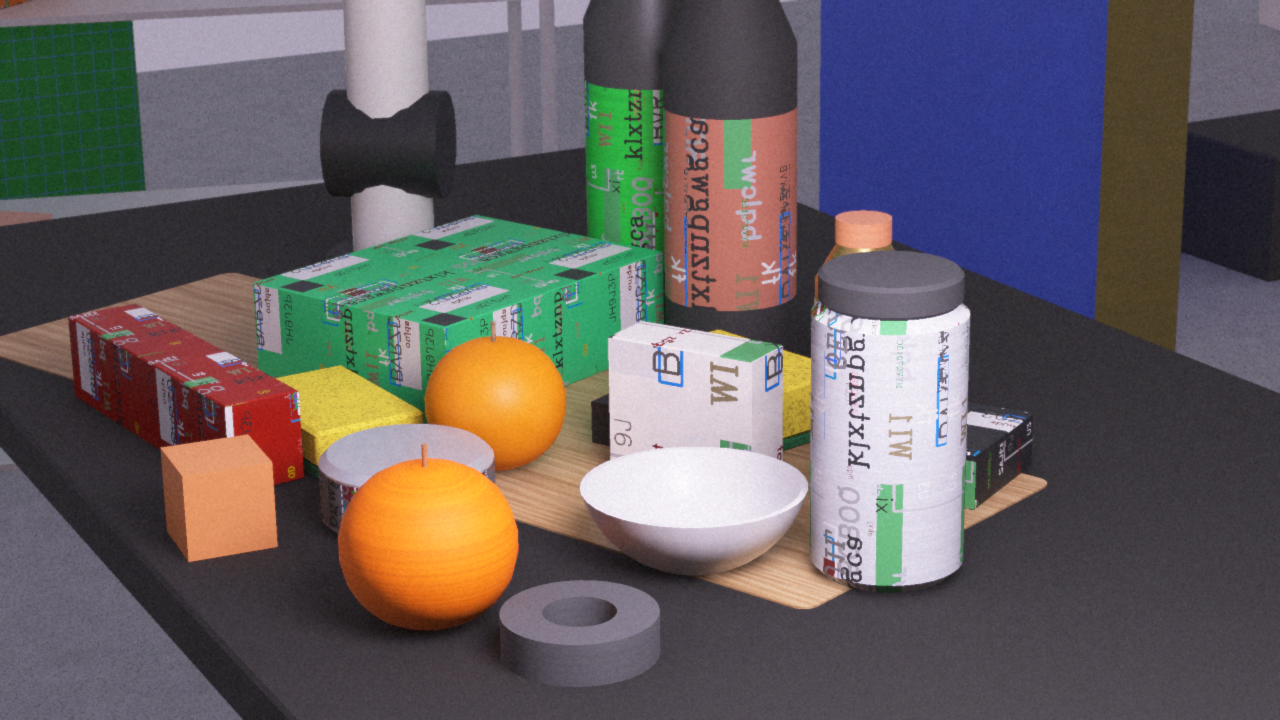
Question: What distance separates point (829, 541) from the camera? Reply in plain English.
Answer: Roughly 3.7 feet.

Question: How much larger is the depth of point (798, 101) than that of point (234, 682)? Reply in plain English.
Answer: 14.3 feet, approximately.

Question: Measure the straight-line distance from the box at pixel (454, 302) to the cube at pixel (219, 497). Reply in plain English.
Answer: ~0.8 feet

